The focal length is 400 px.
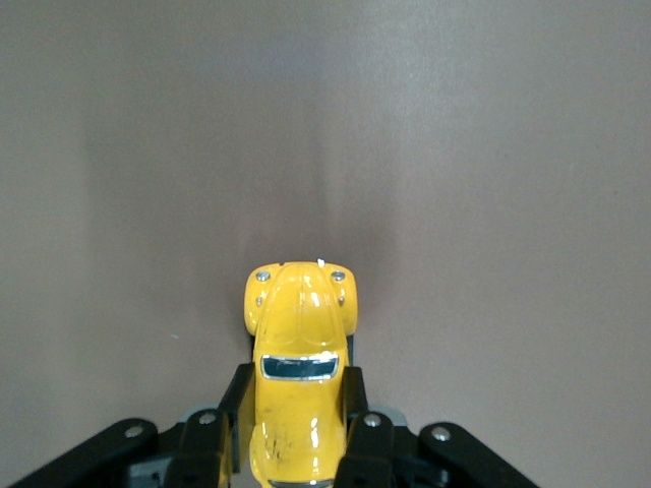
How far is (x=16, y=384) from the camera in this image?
0.184 m

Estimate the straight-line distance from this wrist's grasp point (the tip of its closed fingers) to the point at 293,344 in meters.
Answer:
0.028

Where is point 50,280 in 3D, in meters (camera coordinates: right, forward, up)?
(-0.129, 0.181, -0.016)

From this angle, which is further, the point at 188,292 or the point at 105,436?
the point at 188,292

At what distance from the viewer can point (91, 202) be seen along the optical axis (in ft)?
0.584

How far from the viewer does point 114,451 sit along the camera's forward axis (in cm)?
10.0

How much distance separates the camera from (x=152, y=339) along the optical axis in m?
0.182

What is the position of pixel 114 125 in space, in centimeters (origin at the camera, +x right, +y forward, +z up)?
(-9.6, 17.6, 5.4)

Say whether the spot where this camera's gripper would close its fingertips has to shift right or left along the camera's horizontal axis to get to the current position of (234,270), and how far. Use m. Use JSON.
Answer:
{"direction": "left", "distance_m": 0.032}

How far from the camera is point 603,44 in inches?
6.67

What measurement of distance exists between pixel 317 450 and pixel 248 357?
0.178 feet

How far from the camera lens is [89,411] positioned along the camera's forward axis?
0.606ft

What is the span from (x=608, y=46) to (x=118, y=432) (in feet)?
0.770

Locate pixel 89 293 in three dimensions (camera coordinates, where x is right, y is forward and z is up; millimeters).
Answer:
(-111, 181, -22)

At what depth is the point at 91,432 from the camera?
0.610 ft

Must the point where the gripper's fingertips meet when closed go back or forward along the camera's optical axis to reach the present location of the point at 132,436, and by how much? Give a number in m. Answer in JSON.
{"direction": "back", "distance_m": 0.058}

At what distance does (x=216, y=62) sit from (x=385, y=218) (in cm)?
10.2

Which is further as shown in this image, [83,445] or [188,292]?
[188,292]

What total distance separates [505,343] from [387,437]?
9.6cm

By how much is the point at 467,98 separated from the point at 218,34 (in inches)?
4.46

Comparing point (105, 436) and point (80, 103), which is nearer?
point (105, 436)

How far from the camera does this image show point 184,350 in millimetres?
182

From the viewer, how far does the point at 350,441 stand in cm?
10.5

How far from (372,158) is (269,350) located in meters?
0.093

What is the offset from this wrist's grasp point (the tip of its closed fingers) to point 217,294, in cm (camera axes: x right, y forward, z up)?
(-4.0, 1.6, 3.7)
